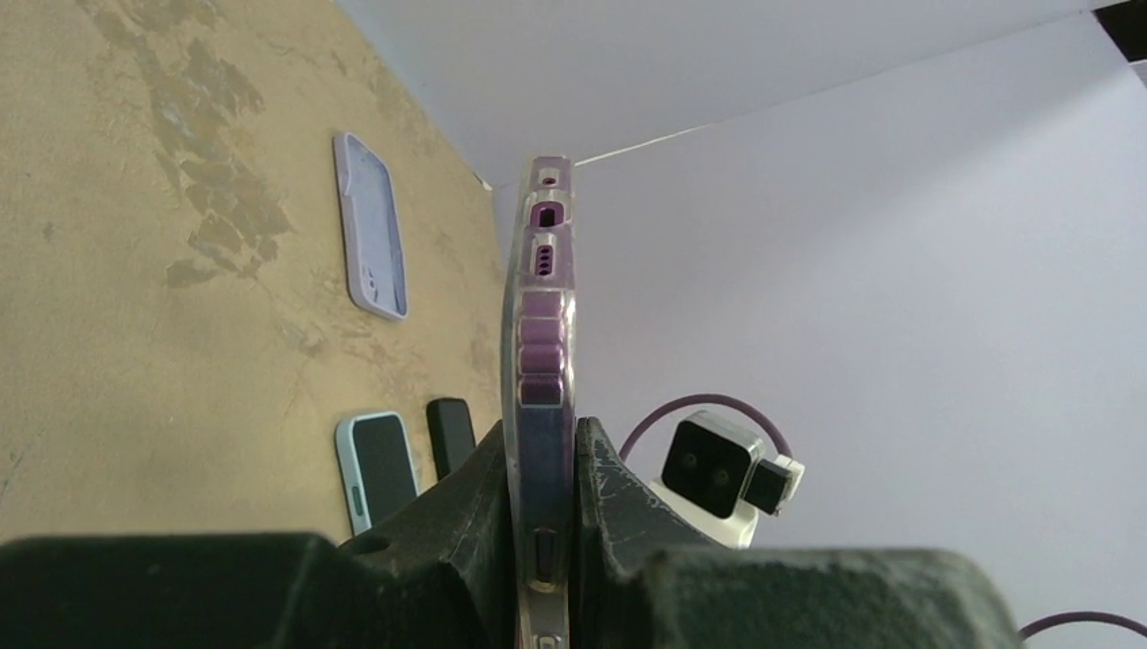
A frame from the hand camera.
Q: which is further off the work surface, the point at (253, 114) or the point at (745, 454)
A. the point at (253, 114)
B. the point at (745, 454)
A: B.
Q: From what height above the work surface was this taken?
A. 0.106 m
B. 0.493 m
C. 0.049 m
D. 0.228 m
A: D.
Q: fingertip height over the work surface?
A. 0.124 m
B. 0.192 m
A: B.
